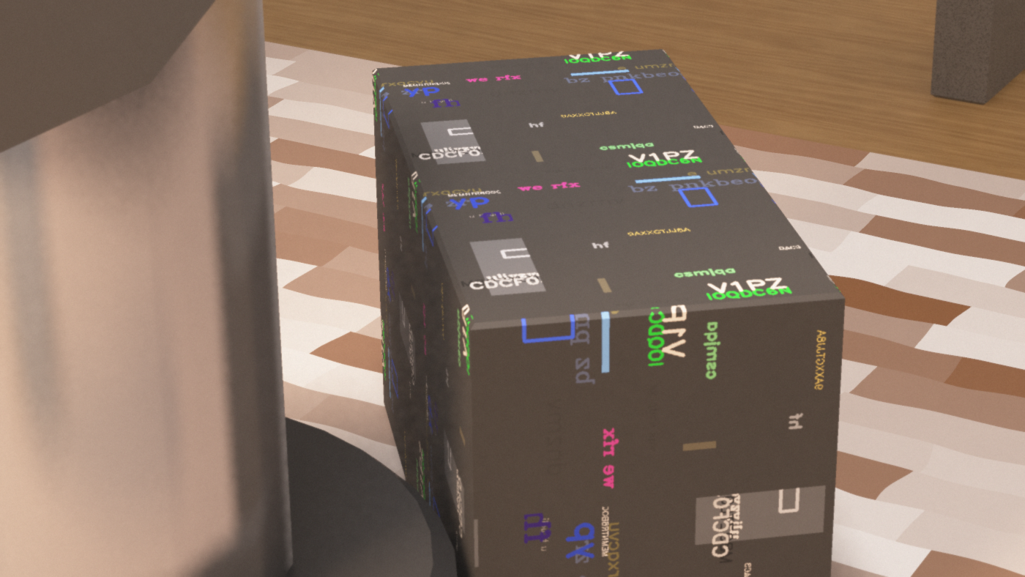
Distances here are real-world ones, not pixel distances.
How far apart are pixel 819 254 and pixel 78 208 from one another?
0.971 feet

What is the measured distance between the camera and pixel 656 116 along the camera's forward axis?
465mm

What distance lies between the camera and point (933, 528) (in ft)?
1.558

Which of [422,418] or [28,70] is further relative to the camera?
[422,418]

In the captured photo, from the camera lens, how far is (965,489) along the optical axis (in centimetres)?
48.9

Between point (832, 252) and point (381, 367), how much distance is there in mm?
125

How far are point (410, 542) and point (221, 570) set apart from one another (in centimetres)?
4.2

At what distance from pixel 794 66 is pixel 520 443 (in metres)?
2.358

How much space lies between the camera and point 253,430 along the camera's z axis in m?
0.371

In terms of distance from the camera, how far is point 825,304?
390 millimetres

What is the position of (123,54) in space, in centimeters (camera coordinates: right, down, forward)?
(-4.9, -2.9, 30.4)

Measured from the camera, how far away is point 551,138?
0.455 metres

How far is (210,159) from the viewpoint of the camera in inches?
13.64

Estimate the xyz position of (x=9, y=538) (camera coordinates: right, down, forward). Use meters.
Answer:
(-0.073, 0.036, 0.352)

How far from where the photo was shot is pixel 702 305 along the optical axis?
38.7cm

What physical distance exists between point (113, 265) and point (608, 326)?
85 mm

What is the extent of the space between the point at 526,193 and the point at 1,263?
121 mm

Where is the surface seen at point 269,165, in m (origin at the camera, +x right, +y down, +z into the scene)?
(-0.037, -0.019, 0.367)

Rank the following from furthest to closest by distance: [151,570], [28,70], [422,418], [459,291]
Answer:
1. [422,418]
2. [459,291]
3. [151,570]
4. [28,70]

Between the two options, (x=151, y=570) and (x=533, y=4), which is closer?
(x=151, y=570)

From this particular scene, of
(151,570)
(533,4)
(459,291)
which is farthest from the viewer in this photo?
(533,4)

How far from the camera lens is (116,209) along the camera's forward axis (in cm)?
33.7
